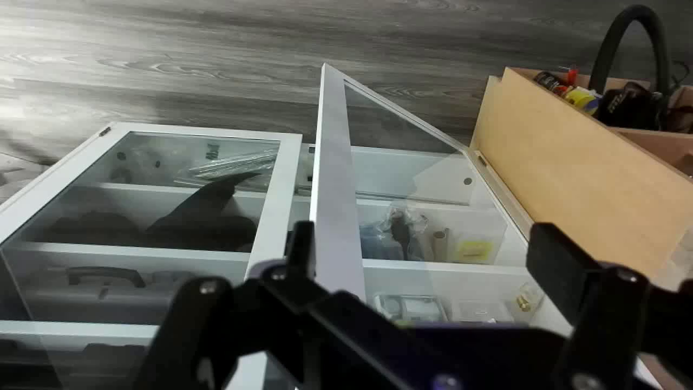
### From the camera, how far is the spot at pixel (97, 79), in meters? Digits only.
1.341

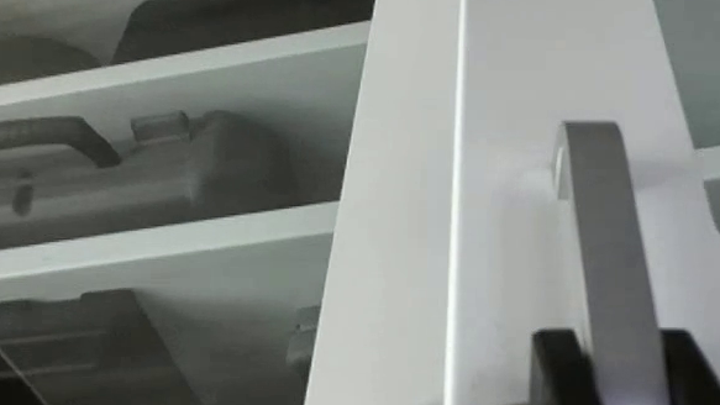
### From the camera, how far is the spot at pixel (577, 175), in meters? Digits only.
0.186

